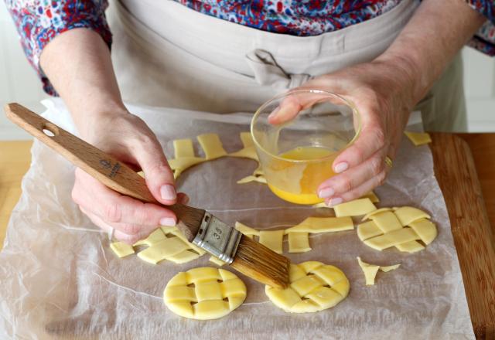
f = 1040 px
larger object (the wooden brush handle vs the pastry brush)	The pastry brush
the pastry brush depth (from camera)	0.675 metres
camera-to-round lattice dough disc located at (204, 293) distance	0.714 metres
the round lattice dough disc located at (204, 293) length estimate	0.057 metres
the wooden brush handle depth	0.657 metres
